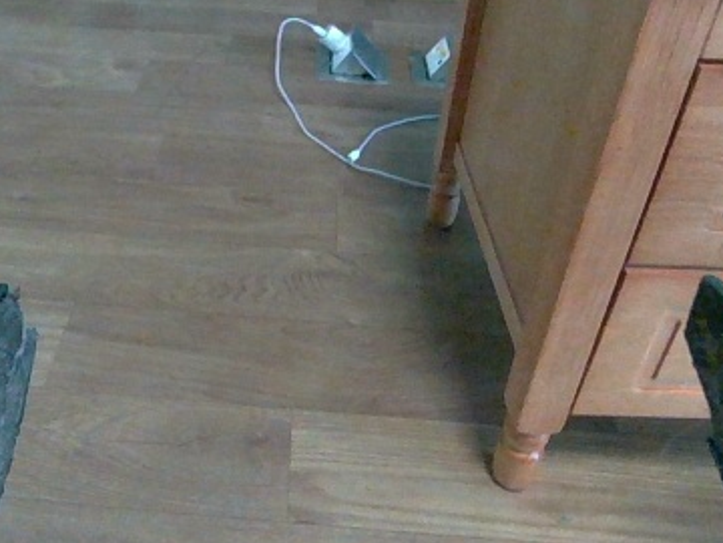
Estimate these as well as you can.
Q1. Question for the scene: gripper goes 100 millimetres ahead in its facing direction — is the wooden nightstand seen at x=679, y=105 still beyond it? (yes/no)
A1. yes

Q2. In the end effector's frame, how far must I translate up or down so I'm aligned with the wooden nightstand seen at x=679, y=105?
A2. down: 136 millimetres

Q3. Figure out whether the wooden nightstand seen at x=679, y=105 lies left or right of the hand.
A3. right

